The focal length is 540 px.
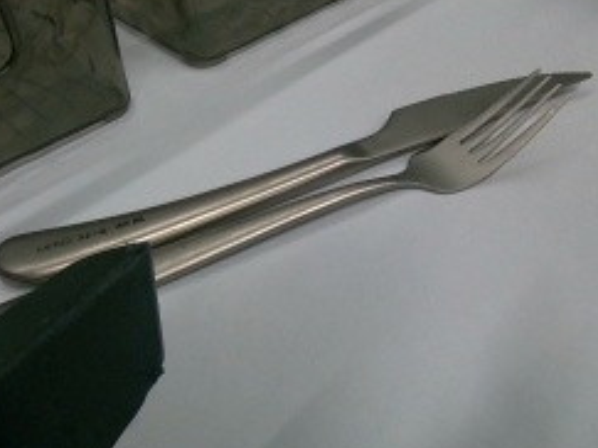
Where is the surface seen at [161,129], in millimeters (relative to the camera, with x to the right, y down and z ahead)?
(-49, -35, 204)

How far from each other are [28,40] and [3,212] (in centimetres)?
5.2

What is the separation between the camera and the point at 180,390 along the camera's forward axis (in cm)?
13.8

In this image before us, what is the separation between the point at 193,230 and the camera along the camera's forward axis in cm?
16.9

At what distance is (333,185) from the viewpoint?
18.6cm

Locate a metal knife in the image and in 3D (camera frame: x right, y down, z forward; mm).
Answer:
[257,183], at (-13, -13, 179)

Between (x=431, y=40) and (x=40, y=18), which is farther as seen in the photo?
(x=431, y=40)

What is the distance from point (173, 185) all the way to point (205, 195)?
0.01 m

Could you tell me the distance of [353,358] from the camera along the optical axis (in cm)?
14.3

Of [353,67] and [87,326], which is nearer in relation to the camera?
[87,326]

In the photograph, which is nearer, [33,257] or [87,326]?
[87,326]

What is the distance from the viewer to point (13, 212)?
0.577 ft

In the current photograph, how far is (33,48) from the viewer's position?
0.561 feet

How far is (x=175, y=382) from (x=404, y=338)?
0.06m

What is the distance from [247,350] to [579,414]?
0.09 meters

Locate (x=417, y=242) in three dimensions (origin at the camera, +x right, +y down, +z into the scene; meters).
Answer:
(0.038, 0.006, 0.169)

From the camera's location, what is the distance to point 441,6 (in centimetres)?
27.6

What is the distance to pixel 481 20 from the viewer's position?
26.7cm
